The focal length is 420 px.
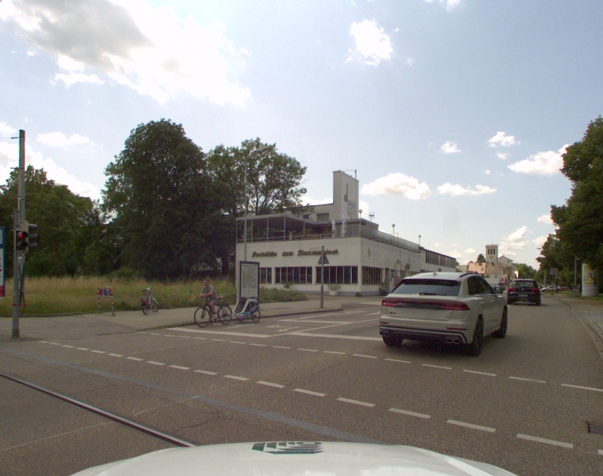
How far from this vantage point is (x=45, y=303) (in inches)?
660

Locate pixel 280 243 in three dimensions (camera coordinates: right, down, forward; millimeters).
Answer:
(-2115, 549, 39388)

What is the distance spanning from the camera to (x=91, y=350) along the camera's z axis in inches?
355

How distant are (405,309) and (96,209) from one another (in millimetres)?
62004

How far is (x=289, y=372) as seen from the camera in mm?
6808

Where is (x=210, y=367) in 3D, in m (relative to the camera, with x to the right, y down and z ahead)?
(-1.62, 2.27, 7.25)

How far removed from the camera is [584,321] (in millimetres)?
16184

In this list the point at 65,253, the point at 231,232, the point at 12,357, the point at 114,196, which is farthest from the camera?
the point at 114,196

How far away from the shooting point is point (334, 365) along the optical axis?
7.33m

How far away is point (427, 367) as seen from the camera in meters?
7.31

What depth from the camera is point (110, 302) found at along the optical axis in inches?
724

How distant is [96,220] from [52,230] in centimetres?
1161

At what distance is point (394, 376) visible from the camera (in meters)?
6.69

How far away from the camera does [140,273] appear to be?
158 ft

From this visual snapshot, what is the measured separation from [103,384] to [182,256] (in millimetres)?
35064

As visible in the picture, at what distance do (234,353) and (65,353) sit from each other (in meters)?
3.61

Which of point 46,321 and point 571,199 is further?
point 571,199

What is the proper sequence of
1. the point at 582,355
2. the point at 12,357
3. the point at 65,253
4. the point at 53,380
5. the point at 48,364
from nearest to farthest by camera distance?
the point at 53,380 → the point at 48,364 → the point at 12,357 → the point at 582,355 → the point at 65,253

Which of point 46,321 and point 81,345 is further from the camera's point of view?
point 46,321

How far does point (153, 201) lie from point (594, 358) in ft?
137

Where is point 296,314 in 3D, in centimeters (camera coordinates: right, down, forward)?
(-29, 359, 1983)

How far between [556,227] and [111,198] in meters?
57.6

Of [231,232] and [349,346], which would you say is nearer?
[349,346]
